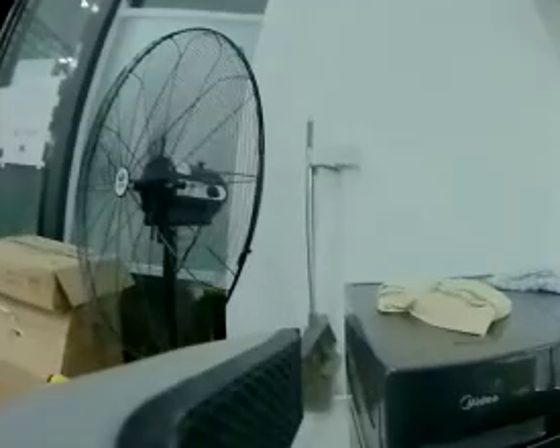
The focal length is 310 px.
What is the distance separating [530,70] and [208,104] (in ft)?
4.848

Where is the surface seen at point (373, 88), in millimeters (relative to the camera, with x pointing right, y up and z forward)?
(308, 493, 1022)

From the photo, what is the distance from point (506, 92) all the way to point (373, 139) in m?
0.637

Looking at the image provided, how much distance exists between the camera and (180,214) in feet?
2.712

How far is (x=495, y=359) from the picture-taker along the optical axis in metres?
0.277

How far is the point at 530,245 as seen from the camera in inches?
37.64

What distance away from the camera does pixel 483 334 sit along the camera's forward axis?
33.9cm

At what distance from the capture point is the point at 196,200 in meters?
0.831

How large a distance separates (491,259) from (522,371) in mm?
879

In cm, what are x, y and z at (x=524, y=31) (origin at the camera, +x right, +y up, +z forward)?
(104.2, 91.6, 93.3)

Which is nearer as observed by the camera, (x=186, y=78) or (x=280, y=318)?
(x=280, y=318)

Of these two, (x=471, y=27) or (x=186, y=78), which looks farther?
(x=186, y=78)

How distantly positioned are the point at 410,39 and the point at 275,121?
0.616 metres

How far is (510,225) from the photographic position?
966mm

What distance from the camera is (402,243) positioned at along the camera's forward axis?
40.11 inches

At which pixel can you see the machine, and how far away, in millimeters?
(440, 432), 288 millimeters

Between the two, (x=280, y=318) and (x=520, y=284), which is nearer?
(x=520, y=284)

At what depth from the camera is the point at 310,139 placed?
0.997 meters
